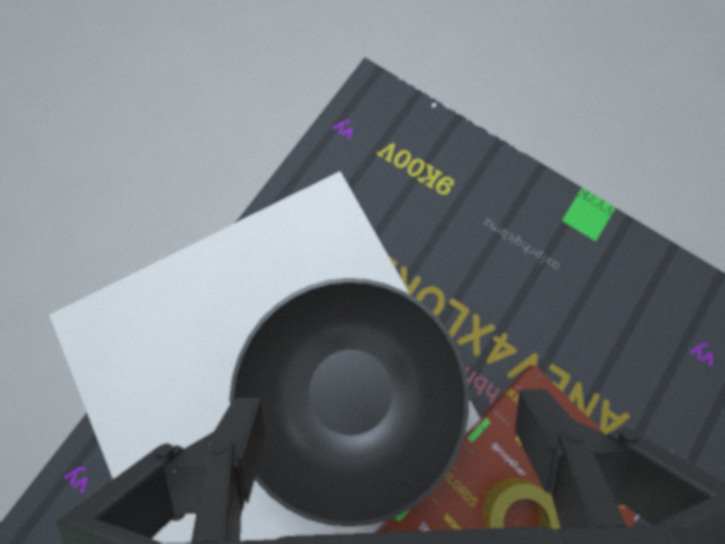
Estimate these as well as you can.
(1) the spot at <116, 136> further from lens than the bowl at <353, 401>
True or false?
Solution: true
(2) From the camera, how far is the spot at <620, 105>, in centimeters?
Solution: approximately 141.7 centimeters
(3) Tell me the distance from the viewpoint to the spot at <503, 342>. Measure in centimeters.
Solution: approximately 35.9 centimeters
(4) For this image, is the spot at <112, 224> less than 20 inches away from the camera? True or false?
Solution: false
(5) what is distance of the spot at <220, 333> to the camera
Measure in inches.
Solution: approximately 14.1 inches
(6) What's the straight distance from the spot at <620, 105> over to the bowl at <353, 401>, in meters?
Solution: approximately 1.487 meters
